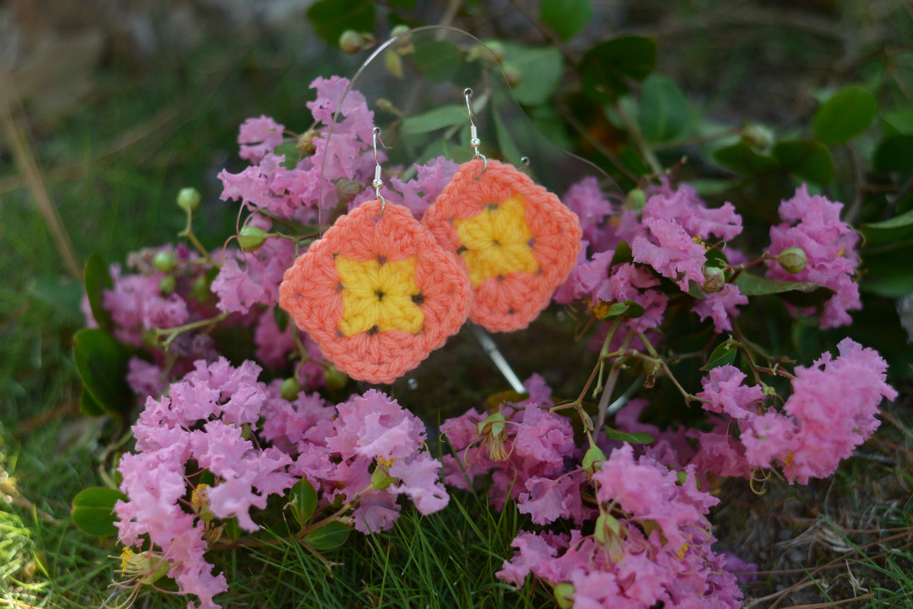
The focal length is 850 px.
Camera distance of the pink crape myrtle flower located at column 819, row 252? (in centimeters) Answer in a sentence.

In camera coordinates, the pink crape myrtle flower located at column 819, row 252 has a depth of 24.2 centimeters.

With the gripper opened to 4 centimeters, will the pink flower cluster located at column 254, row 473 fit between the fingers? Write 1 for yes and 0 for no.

0

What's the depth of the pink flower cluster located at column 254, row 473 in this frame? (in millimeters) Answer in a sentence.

The pink flower cluster located at column 254, row 473 has a depth from the camera of 216 millimeters.

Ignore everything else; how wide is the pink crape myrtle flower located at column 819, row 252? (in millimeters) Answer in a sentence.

The pink crape myrtle flower located at column 819, row 252 has a width of 29 millimeters.

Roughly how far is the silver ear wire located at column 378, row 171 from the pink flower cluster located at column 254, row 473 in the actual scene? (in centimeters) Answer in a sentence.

The actual distance between the silver ear wire located at column 378, row 171 and the pink flower cluster located at column 254, row 473 is close to 8.4 centimeters.

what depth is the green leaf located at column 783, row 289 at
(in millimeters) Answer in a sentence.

The distance between the lens and the green leaf located at column 783, row 289 is 236 millimeters.

